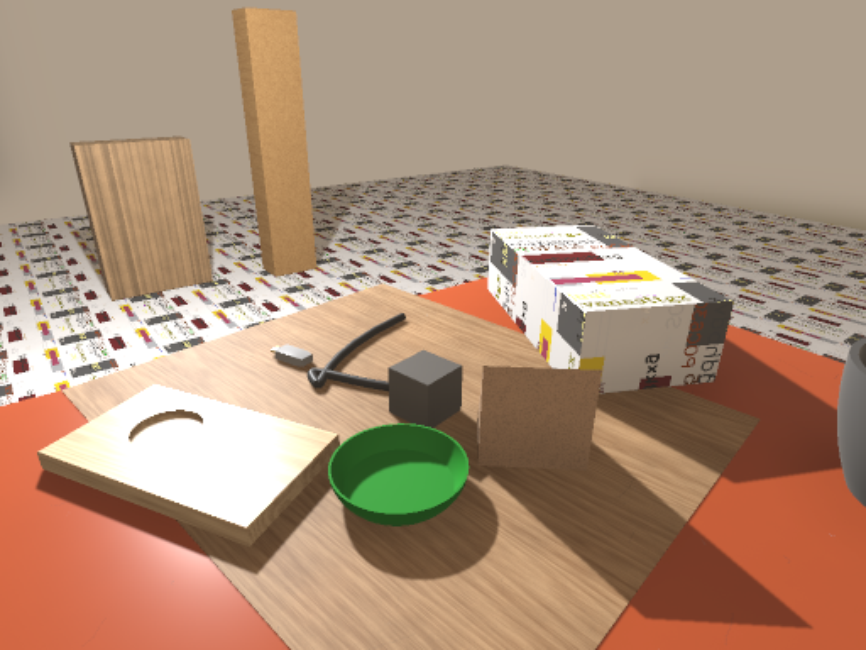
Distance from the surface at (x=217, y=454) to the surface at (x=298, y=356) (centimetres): 12.0 cm
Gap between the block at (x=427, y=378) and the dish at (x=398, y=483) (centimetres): 1.5 cm
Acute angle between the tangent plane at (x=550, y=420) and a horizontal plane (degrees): 90 degrees
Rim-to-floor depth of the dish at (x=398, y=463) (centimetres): 1.3 cm
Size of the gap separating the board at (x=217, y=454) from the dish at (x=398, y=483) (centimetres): 1.0 cm
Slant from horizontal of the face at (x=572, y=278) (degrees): 0 degrees
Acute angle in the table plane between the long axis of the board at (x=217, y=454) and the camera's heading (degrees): 67 degrees
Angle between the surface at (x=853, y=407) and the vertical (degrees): 7 degrees
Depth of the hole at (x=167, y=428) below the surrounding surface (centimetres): 0.4 cm
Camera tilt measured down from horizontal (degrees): 24 degrees
